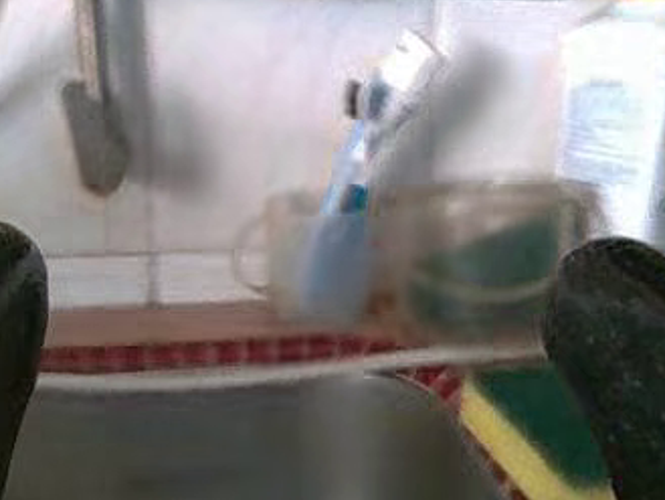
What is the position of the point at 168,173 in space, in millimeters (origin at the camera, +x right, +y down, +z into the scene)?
(-108, -51, 529)

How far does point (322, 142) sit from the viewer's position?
1.775 feet

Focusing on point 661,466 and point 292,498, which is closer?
point 661,466

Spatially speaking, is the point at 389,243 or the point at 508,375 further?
the point at 389,243

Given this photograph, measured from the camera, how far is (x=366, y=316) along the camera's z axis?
525mm

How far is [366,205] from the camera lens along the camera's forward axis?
500 mm

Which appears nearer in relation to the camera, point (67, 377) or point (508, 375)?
point (508, 375)

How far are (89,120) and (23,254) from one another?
0.369 meters

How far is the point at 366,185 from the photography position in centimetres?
48.9

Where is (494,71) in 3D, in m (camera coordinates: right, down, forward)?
(0.105, -0.118, 0.547)

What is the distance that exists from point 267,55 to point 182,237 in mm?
133

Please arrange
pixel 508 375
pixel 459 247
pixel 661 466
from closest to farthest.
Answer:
pixel 661 466 < pixel 508 375 < pixel 459 247

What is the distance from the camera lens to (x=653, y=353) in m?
0.086

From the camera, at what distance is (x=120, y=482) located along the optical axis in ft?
1.629

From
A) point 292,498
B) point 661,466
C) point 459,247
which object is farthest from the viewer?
point 292,498

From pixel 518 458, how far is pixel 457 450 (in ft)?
0.193

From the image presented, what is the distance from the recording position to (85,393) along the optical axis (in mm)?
469

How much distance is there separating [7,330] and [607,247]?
0.070m

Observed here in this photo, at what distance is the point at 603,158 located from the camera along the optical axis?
49.7 cm

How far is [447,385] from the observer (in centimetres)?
46.2

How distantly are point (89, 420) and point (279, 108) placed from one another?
22.8 centimetres

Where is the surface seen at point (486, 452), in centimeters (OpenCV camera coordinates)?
(7.1, 9.4, 39.7)

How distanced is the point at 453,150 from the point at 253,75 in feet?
0.476
